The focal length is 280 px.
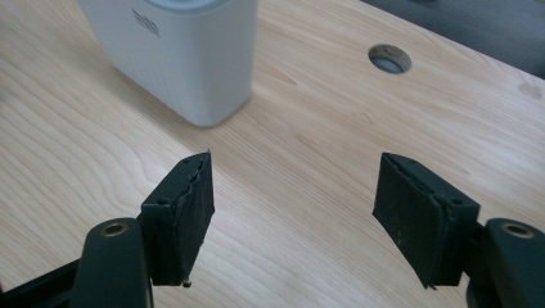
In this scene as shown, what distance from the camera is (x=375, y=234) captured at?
0.208 meters

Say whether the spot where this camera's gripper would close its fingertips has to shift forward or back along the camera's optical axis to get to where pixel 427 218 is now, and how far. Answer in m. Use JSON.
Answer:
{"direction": "back", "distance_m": 0.039}

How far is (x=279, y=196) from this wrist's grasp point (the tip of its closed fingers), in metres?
0.108

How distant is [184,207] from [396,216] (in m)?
0.065

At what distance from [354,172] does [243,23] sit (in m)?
0.143

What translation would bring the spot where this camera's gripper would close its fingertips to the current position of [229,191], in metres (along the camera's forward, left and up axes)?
(0.104, 0.042, -0.023)

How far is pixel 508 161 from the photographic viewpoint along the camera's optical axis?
0.833 ft

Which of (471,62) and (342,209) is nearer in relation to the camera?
(342,209)

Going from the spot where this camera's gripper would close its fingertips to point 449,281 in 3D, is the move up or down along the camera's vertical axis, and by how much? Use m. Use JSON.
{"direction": "down", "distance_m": 0.027}

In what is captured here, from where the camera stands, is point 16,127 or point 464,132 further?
point 464,132

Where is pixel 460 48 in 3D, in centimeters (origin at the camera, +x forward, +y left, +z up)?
(33.6, -22.9, 12.8)

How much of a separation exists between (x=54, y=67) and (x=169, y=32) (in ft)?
0.609

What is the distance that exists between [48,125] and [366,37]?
1.103ft

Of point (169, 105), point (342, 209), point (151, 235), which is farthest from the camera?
point (169, 105)

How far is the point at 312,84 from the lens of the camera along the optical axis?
28.3 cm

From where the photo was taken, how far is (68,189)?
20.7 cm

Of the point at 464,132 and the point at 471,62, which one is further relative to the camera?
the point at 471,62

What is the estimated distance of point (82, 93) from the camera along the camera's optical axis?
25.4 cm

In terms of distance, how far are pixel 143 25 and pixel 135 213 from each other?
0.419 feet

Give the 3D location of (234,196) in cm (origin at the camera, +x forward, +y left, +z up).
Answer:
(21.4, 2.9, -3.3)

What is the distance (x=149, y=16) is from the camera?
15.8 centimetres

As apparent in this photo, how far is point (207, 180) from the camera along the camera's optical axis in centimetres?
9.5

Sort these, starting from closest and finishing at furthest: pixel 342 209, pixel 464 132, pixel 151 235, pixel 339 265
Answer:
pixel 151 235, pixel 339 265, pixel 342 209, pixel 464 132

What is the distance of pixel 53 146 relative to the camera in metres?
0.224

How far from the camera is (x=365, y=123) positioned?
0.262 meters

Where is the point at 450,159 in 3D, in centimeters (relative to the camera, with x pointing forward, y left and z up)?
(24.9, -16.0, -0.5)

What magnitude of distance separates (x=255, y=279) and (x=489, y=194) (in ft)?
0.677
